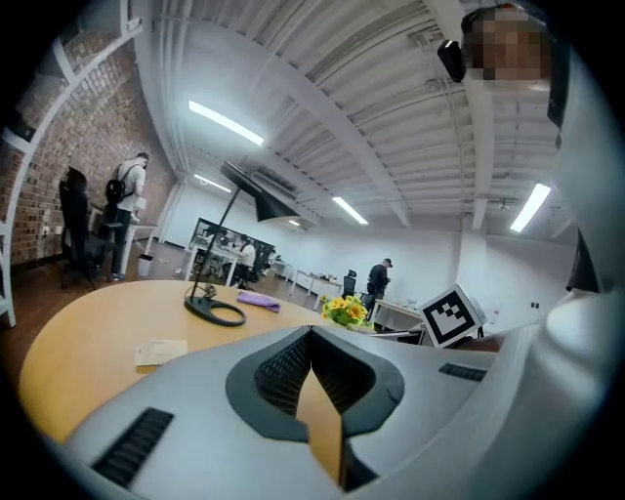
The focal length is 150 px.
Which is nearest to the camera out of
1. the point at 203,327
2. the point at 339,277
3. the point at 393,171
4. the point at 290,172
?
the point at 203,327

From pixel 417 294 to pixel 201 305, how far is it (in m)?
3.64

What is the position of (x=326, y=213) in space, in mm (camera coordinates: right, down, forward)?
(556, -1281, 5134)

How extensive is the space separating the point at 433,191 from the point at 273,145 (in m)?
3.12

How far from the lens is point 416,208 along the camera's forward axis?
2929 mm

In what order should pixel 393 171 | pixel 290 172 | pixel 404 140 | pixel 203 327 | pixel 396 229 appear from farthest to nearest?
pixel 396 229 > pixel 290 172 > pixel 393 171 > pixel 404 140 > pixel 203 327

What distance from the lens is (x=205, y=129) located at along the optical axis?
2.14 meters

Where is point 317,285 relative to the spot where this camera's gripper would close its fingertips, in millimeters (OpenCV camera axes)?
(232, 1200, 4921)

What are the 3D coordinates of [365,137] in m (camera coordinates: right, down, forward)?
(0.775, -1.592, 1.731)

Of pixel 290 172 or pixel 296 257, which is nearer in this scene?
pixel 290 172

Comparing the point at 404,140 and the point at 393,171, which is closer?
the point at 404,140

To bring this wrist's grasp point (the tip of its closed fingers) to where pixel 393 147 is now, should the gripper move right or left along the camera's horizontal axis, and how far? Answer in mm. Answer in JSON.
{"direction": "right", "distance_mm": 1177}

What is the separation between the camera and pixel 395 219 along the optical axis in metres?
3.57

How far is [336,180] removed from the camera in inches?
119.55

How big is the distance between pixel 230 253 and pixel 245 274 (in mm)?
475

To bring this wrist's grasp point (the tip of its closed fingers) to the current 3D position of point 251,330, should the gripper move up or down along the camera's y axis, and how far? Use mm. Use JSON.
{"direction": "down", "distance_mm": 197}

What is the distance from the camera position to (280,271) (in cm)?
591.8

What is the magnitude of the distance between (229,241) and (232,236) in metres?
1.70

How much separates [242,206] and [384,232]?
15.010 ft

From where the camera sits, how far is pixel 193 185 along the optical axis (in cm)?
388.9

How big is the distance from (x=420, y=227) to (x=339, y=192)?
7.052 feet

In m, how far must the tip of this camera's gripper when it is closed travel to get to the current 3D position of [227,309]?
0.49

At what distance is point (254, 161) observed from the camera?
10.251 ft

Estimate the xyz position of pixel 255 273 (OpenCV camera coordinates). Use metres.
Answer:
(-1.083, 0.478, 2.771)

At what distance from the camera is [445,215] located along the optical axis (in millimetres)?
2630

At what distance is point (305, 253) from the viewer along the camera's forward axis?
5.92 metres

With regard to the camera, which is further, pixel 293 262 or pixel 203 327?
pixel 293 262
